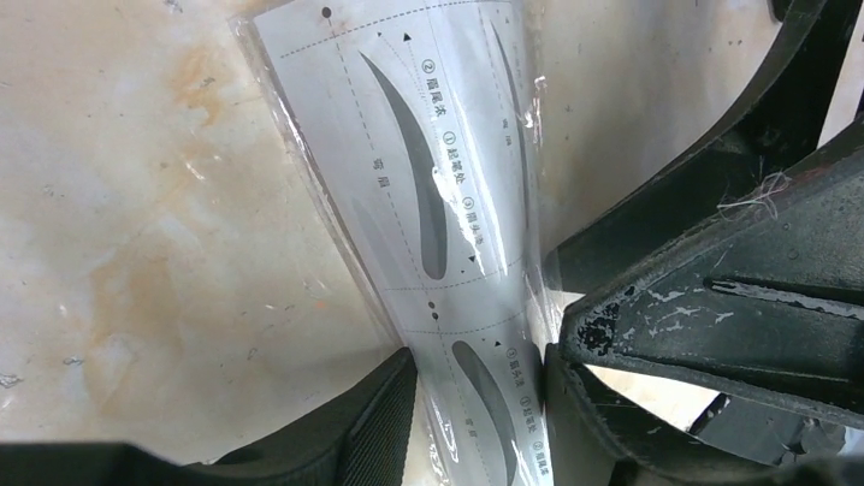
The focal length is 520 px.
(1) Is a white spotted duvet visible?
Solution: No
